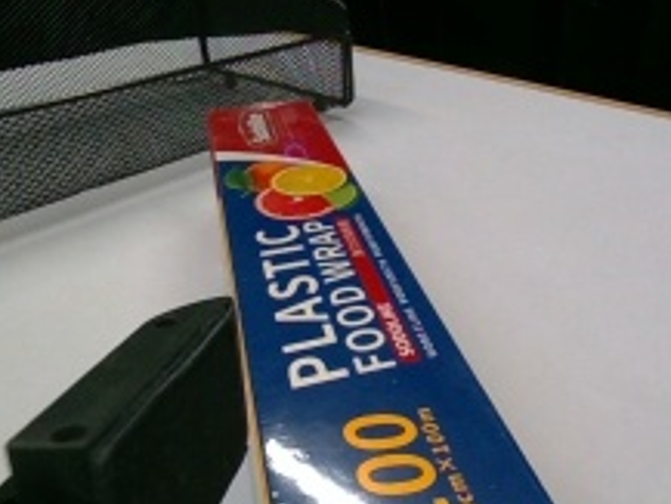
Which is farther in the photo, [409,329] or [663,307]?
[663,307]

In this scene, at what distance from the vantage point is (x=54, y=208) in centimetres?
38.5

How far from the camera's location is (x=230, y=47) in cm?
55.2

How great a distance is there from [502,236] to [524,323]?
7.2 centimetres

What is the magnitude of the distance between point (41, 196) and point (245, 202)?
16.5 centimetres

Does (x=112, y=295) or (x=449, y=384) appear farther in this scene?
(x=112, y=295)

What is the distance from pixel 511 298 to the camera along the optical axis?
28.4 centimetres

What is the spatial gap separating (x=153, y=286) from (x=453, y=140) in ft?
0.74

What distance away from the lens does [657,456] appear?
202mm

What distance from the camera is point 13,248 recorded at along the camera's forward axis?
0.35 metres

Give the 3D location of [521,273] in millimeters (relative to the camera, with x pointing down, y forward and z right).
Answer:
(10, 300, 85)

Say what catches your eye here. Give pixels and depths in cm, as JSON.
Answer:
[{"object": "box", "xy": [341, 313], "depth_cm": 18.8}]

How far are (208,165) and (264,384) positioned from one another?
283 mm

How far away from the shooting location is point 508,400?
231 millimetres

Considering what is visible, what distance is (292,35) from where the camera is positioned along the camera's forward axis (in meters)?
0.50

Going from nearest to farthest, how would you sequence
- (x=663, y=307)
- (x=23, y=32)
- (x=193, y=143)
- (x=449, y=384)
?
(x=449, y=384)
(x=663, y=307)
(x=193, y=143)
(x=23, y=32)

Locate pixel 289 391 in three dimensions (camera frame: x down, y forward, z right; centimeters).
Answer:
(3.3, 16.2, -1.0)

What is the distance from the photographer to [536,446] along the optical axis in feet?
0.69
